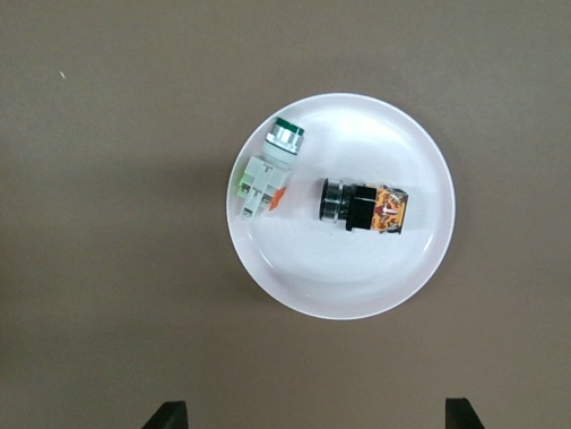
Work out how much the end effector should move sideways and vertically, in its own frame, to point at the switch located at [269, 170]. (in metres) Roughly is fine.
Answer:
0.04 metres left / 0.10 metres up
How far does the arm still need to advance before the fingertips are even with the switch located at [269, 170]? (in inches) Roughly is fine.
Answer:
7 inches
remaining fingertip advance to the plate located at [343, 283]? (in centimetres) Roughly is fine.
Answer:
22 centimetres
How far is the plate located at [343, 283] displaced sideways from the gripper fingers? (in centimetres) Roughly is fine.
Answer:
1 centimetre right
